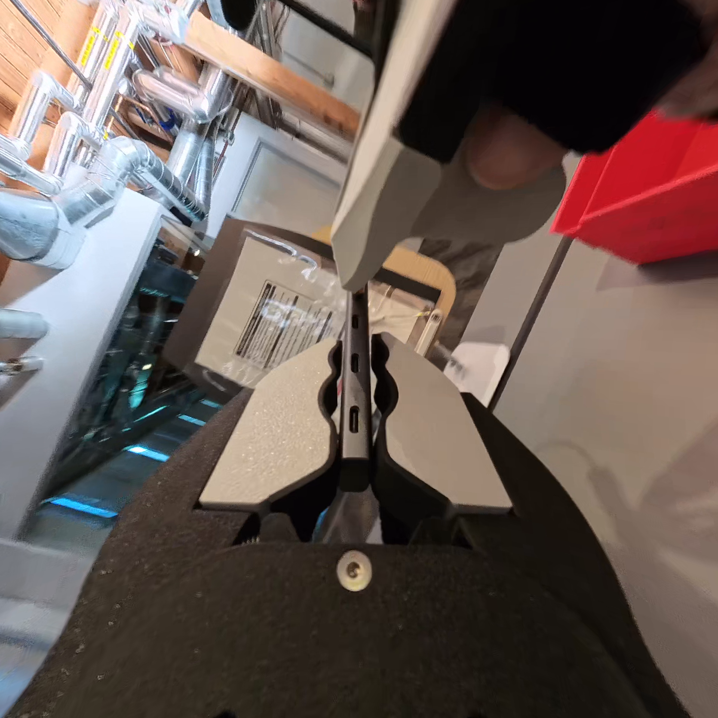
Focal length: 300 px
The surface at (175,345) is at a depth of 55 centimeters.
For the surface at (695,218) versus the surface at (663,64), closer to the camera is the surface at (663,64).
The camera sees the surface at (292,40) at a depth of 416 centimeters.
Comparing the surface at (230,222) with the surface at (691,506), the object at greater depth is the surface at (230,222).
The direct distance between the surface at (663,64) and the surface at (230,222) works out to 61 centimeters.
The surface at (136,29) has a depth from the camera of 205 centimeters.
The distance from the surface at (695,218) to the surface at (292,40) is 594 centimeters.
